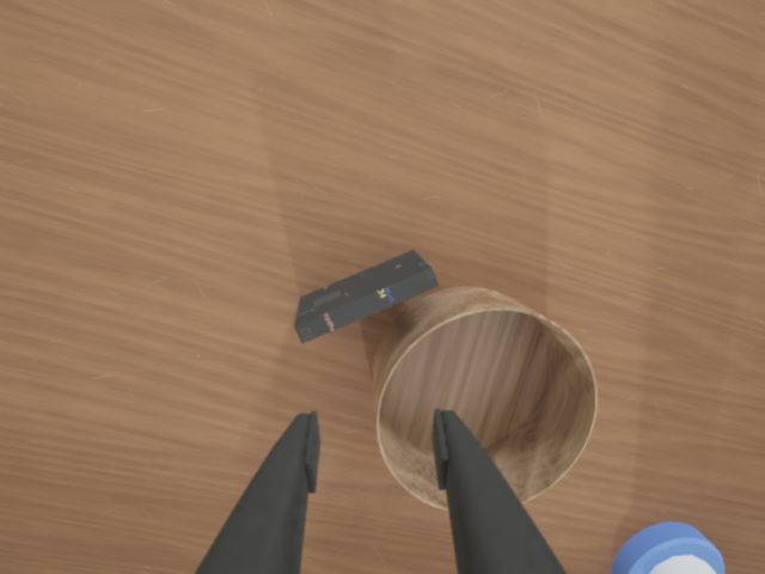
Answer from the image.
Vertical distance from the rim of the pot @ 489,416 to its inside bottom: 2 inches
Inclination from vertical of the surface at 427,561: 90°
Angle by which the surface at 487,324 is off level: 0°
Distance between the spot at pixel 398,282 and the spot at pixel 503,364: 5 inches
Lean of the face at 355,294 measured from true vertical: 1°
